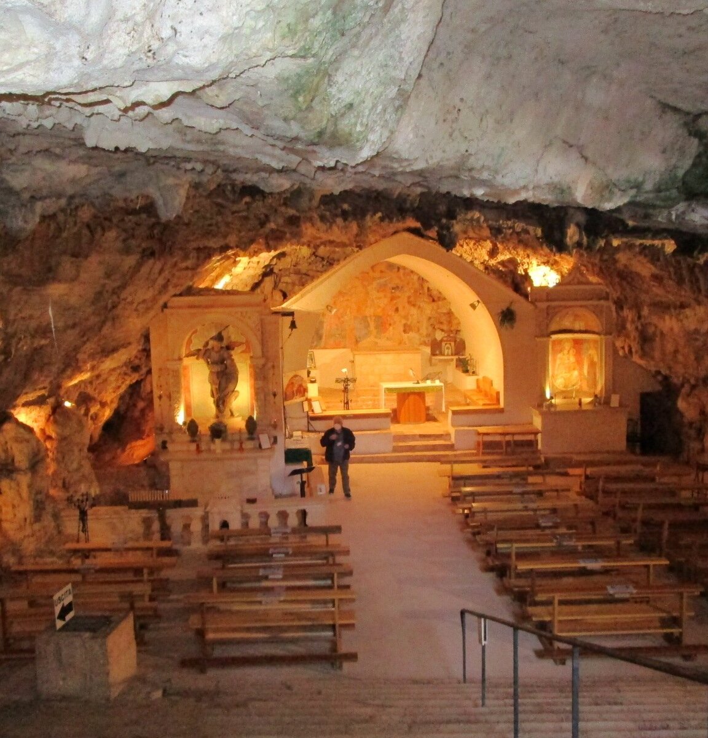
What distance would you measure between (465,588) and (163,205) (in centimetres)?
618

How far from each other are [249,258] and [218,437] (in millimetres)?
5582

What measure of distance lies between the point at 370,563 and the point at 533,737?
5026 mm

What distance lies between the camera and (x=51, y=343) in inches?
456

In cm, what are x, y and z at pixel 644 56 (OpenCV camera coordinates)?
(196, -211, 482)

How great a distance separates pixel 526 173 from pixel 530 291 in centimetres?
1236

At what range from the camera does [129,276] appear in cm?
1235

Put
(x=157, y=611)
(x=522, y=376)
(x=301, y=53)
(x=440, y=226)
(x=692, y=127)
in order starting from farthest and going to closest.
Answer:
(x=522, y=376) > (x=440, y=226) > (x=157, y=611) > (x=692, y=127) > (x=301, y=53)

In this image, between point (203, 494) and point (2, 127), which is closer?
point (2, 127)

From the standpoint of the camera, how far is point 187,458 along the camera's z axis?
13.8 meters

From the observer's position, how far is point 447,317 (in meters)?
22.2

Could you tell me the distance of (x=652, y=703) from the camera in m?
6.25

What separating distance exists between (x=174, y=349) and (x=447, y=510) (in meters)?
6.35

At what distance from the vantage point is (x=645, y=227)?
9.06 metres

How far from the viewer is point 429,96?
4.56 metres

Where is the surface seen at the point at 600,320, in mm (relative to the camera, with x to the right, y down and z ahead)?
(6014, -1194, 17453)

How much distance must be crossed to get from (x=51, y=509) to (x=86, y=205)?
4.99 meters

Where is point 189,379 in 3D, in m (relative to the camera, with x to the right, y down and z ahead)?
(-3.64, 0.24, 15.80)

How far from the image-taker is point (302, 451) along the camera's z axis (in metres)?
14.0

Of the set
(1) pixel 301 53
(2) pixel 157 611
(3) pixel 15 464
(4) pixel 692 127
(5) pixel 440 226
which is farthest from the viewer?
(5) pixel 440 226

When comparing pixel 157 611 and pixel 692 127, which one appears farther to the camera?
pixel 157 611

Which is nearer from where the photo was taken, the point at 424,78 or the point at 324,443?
the point at 424,78

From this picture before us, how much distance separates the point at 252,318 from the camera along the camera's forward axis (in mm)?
14641
